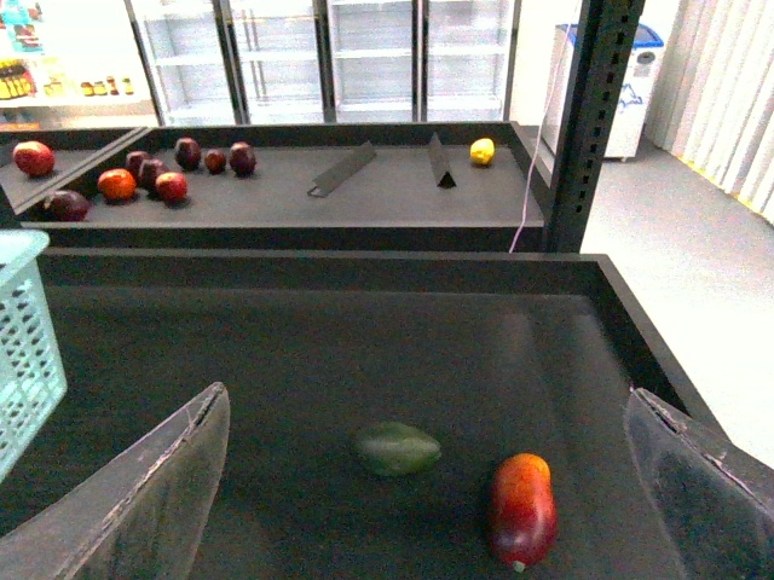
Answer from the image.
Reaching the dark green oval fruit located at <391, 447> means the fingers travel 0.5 centimetres left, 33.7 centimetres down and 29.6 centimetres forward.
